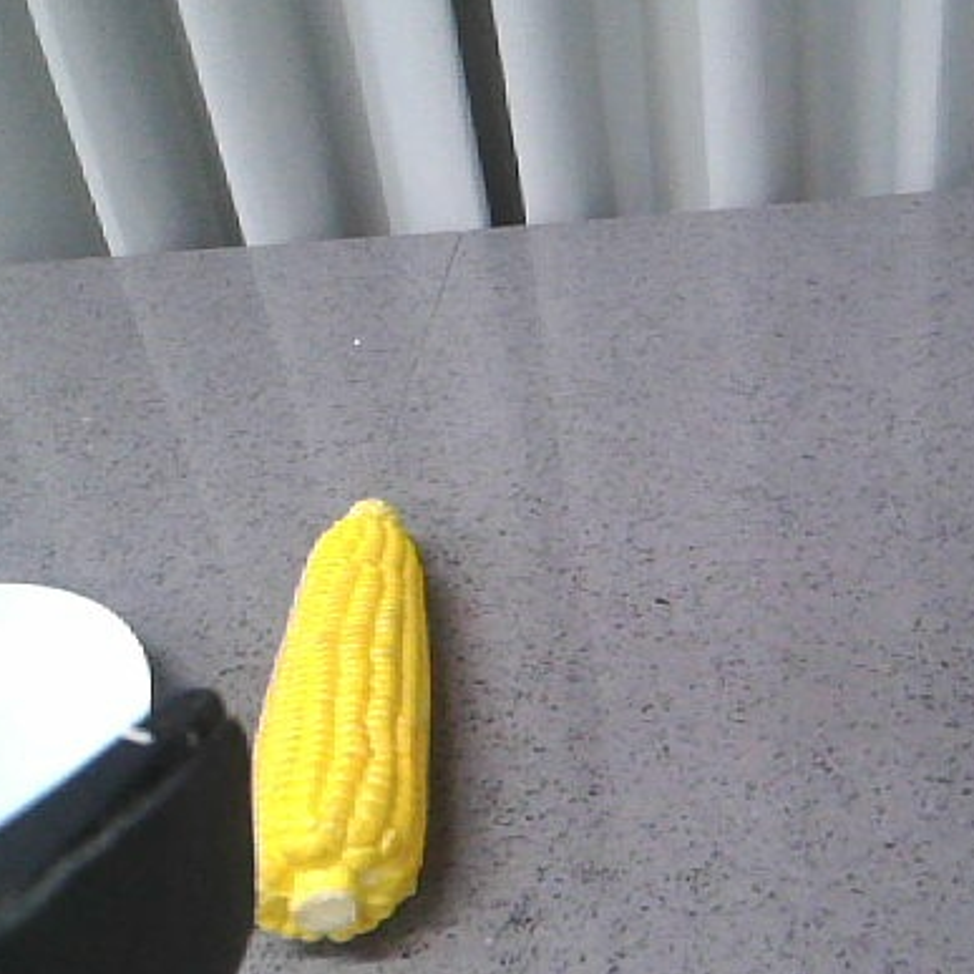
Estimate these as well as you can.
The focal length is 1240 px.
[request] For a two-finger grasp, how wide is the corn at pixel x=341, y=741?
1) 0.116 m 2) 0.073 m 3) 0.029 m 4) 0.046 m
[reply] 4
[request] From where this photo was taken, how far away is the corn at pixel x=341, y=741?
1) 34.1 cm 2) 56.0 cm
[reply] 1
